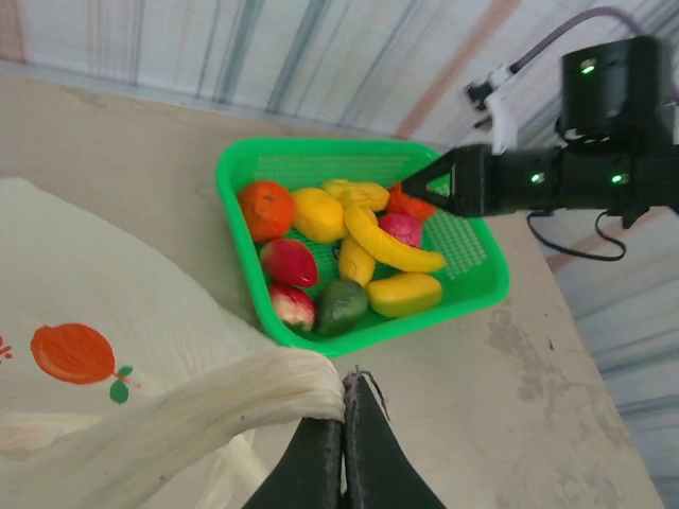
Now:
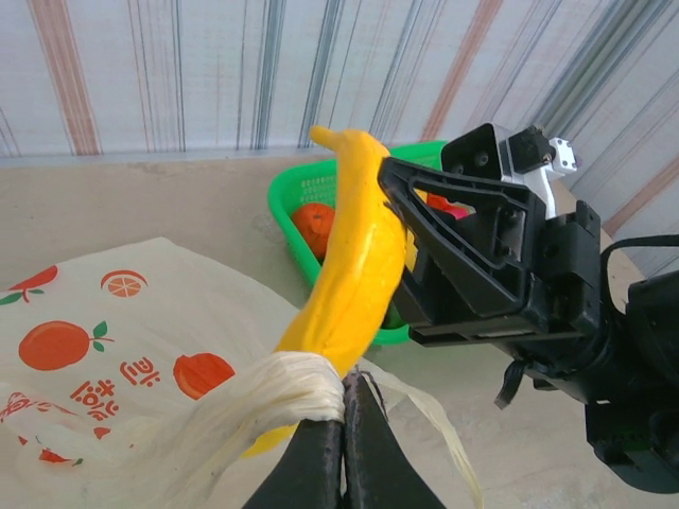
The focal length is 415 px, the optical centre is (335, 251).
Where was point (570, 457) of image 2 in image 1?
[466, 489]
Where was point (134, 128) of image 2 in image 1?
[76, 44]
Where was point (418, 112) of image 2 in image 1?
[400, 104]
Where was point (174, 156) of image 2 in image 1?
[121, 89]
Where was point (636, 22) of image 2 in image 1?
hidden
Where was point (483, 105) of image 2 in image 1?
[466, 113]
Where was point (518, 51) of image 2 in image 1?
hidden
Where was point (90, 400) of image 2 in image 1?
out of view
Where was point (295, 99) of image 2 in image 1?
[272, 58]
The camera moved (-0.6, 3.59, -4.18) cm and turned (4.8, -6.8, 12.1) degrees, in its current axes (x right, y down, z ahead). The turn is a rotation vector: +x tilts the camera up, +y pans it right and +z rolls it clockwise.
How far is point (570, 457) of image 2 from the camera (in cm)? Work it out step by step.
Same point in image 1: (466, 489)
Lens distortion: small
Without the rotation = (466, 489) rotated by (-4.8, 6.8, -12.1) degrees = (588, 510)
Disparity in y = 510 − 457 = 53 px
Pixels from centre = 510 − 251 = 259 px
Depth = (focal length × move down − pixels from centre × move ahead) ÷ disparity = (415 × 3.59 − 259 × (-4.18)) ÷ 53 = (1489.85 − (-1082.62)) ÷ 53 = 2572.47 ÷ 53 = 48.5 cm
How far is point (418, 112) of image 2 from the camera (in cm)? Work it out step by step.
Same point in image 1: (400, 104)
Lens distortion: small
Without the rotation = (400, 104) rotated by (-4.8, 6.8, -12.1) degrees = (420, 124)
Disparity in y = 124 − 112 = 12 px
Pixels from centre = 124 − 251 = -127 px
Depth = (focal length × move down − pixels from centre × move ahead) ÷ disparity = (415 × 3.59 − (-127) × (-4.18)) ÷ 12 = (1489.85 − 530.86) ÷ 12 = 958.99 ÷ 12 = 79.9 cm
